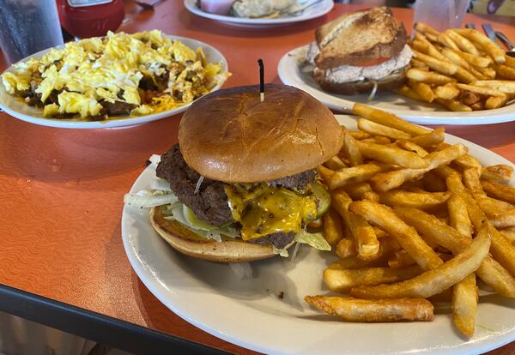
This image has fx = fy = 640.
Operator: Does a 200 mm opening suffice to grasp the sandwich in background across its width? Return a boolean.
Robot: true
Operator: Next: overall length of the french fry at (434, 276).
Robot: 93 mm
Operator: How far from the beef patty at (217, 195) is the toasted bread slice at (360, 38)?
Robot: 326 mm
